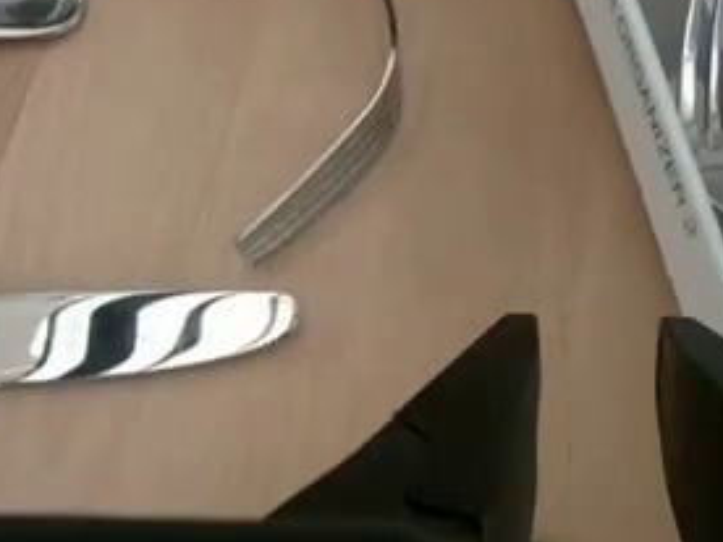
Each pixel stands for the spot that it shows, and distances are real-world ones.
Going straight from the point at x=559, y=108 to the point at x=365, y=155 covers 5.4 cm.
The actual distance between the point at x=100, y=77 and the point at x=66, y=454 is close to 9.0 cm.
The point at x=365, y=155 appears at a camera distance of 21.6 cm.
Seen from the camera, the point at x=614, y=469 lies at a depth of 20.1 cm.
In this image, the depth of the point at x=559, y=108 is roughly 22.2 cm.
